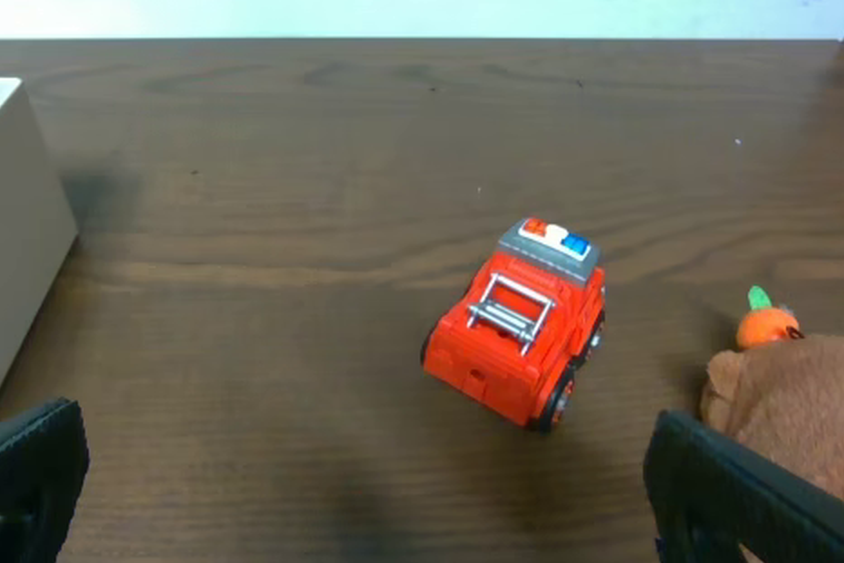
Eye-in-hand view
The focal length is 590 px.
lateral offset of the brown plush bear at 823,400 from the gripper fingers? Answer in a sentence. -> The off-center distance of the brown plush bear at 823,400 from the gripper centerline is 6.0 inches to the right.
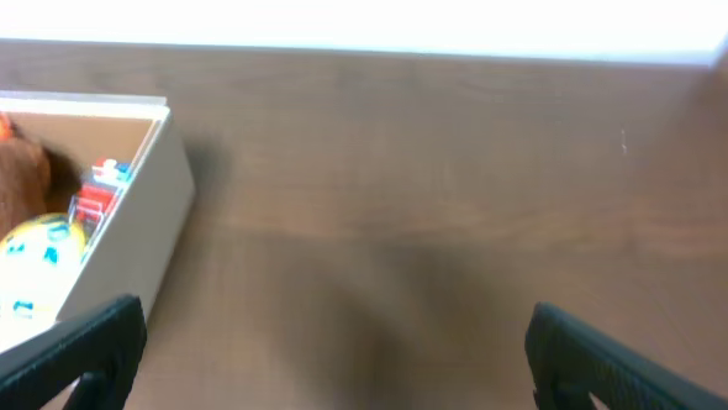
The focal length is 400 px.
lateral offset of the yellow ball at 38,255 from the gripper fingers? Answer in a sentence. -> The off-center distance of the yellow ball at 38,255 from the gripper centerline is 6.8 inches to the left.
